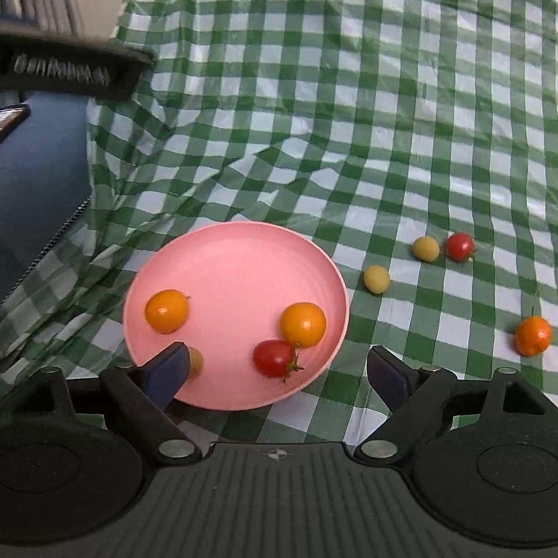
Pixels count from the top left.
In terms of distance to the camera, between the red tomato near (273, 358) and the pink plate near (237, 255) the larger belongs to the pink plate.
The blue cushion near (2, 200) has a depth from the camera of 10 inches.
